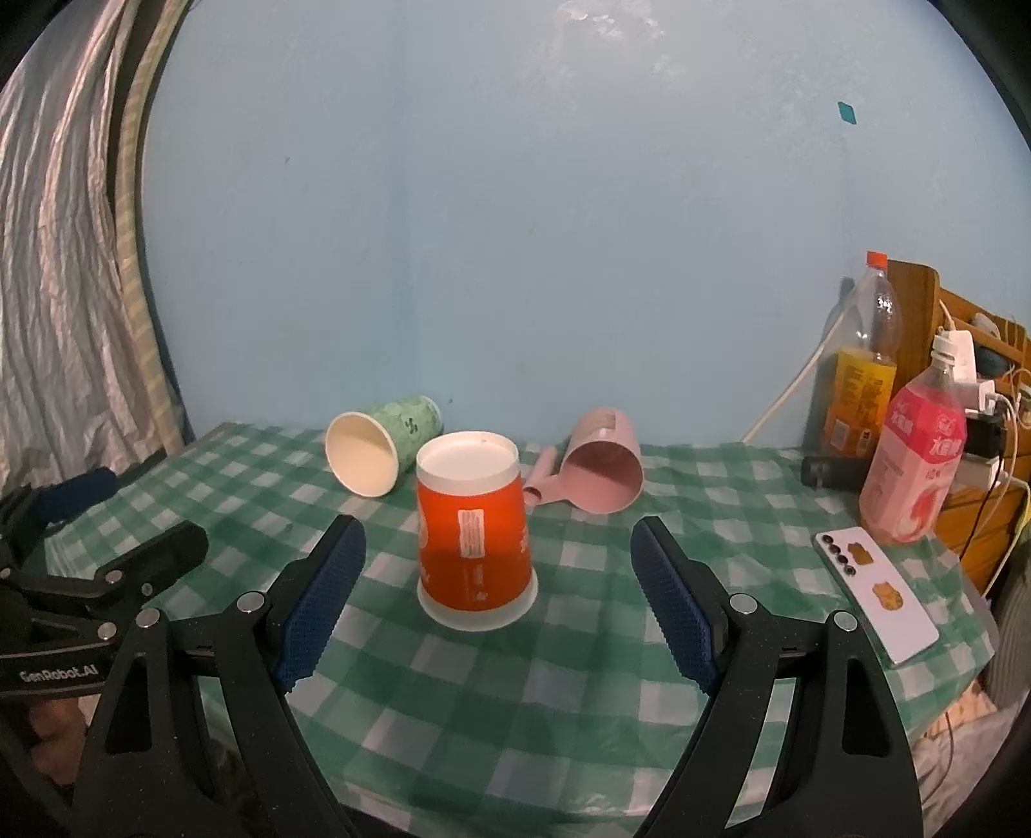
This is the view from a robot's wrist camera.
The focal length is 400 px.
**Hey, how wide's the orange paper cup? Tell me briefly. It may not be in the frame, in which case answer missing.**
From the image, the width of the orange paper cup is estimated at 6.3 cm.

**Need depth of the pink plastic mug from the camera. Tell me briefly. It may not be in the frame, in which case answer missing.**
The camera sees the pink plastic mug at a depth of 38.3 cm.

